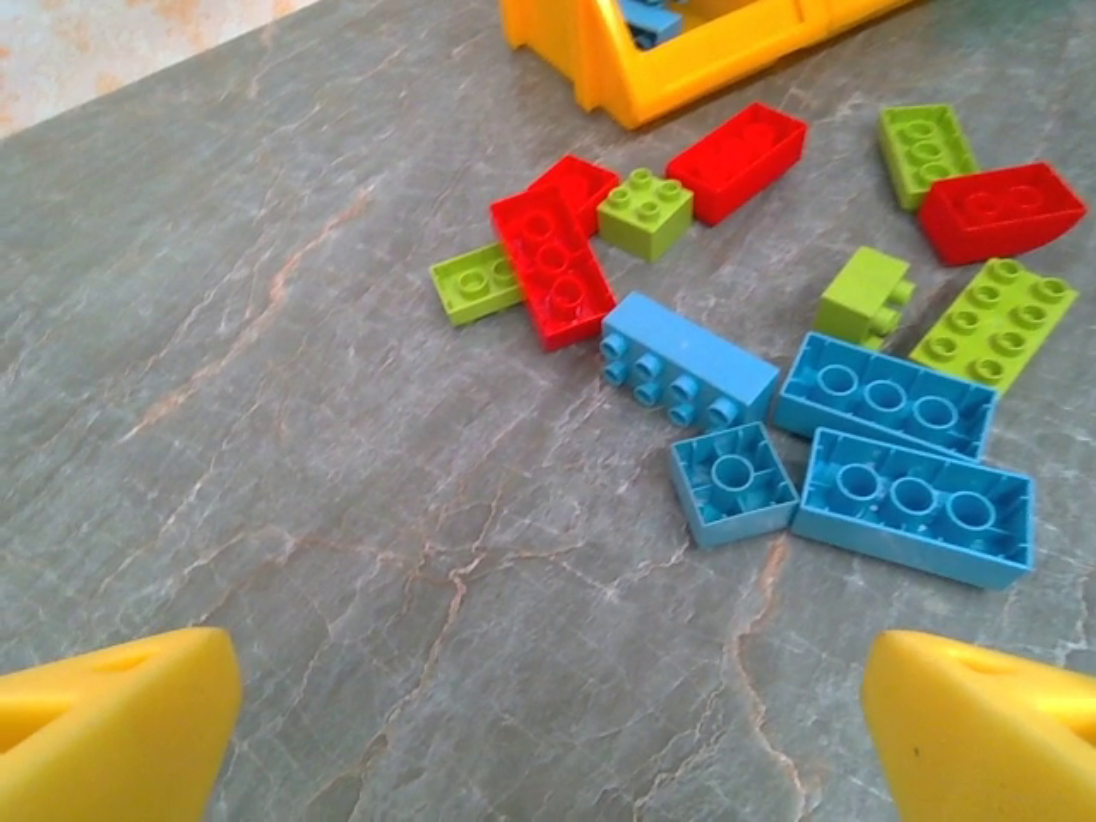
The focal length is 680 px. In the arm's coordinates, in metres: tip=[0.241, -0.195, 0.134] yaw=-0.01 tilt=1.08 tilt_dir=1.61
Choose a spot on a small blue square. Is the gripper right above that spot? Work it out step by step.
Small blue square: pixel (732, 483)
Going straight down, the gripper lands at: (593, 783)
Error right in the image ~ 0.051 m
Error up in the image ~ 0.087 m
Image right, in the arm's axes = (cos(yaw), sin(yaw)) = (cos(-0.01), sin(-0.01)) = (1.000, -0.010)
Image up, in the arm's axes = (-sin(yaw), cos(yaw)) = (0.010, 1.000)
Move = error right * image right + error up * image up = 0.051 * (1.000, -0.010) + 0.087 * (0.010, 1.000) = (0.052, 0.086) m
Target = tip + move = (0.241, -0.195) + (0.052, 0.086) = (0.293, -0.109) m
Distance to move = sqrt(0.052**2 + 0.086**2) = 0.100 m
Lined up (within 0.02 m)? 0.100 >= 0.02, so no
